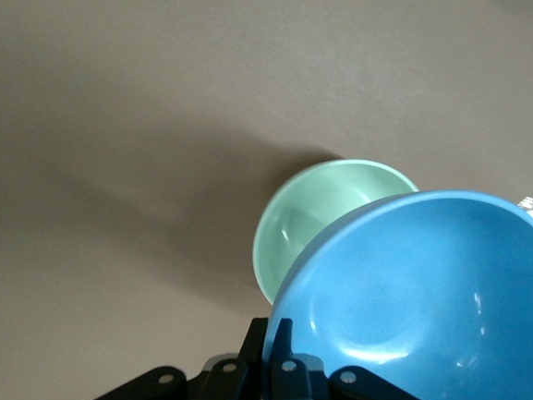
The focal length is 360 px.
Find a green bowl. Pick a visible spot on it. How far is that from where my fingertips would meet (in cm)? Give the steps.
Where the fingertips would meet: pixel (270, 338), depth ≈ 16.4 cm
Green bowl: pixel (330, 189), depth ≈ 27.7 cm
Ahead = object depth - fingertip depth = 27.7 - 16.4 = 11.3 cm
Right of the fingertips ≈ 3.9 cm
Down from the fingertips ≈ -7.3 cm
Distance = sqrt(ahead^2 + right^2 + down^2) = sqrt(11.3^2 + 3.9^2 + (-7.3)^2) = 14.0 cm
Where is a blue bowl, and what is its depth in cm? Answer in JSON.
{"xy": [436, 291], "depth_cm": 17.2}
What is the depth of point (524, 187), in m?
0.34
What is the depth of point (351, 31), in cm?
26.3
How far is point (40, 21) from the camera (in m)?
0.23
